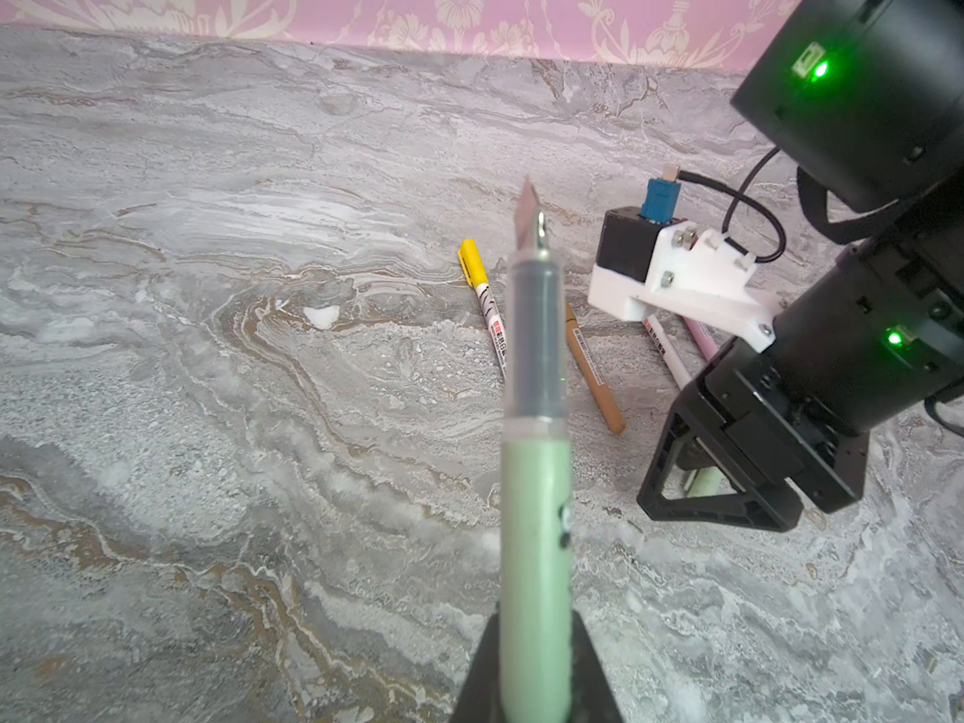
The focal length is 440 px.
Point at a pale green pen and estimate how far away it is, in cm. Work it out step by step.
Position in the image: (535, 469)
Edge pixels: (500, 479), (571, 479)
Apparent span = 571 - 500 = 71 px
Actual span ≈ 1.1 cm
Depth = focal length × actual span / apparent span = 440 × 1.1 / 71 = 6.8 cm
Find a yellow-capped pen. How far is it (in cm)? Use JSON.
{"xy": [470, 258], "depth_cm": 31.7}
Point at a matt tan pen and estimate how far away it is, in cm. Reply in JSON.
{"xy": [600, 388], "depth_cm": 28.6}
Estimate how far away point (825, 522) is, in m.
0.28
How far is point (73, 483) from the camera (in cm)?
20.9
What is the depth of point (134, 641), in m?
0.18
